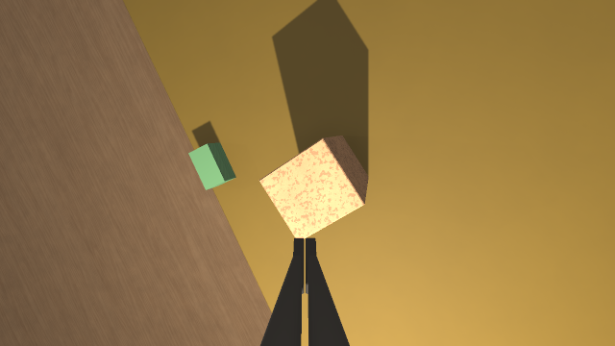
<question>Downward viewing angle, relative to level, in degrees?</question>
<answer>75</answer>
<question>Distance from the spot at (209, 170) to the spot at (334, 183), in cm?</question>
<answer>21.0</answer>
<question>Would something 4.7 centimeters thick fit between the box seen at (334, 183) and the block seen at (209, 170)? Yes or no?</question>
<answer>yes</answer>
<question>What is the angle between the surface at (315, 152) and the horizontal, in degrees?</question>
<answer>0</answer>
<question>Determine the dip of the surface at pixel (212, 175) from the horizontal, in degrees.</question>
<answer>0</answer>
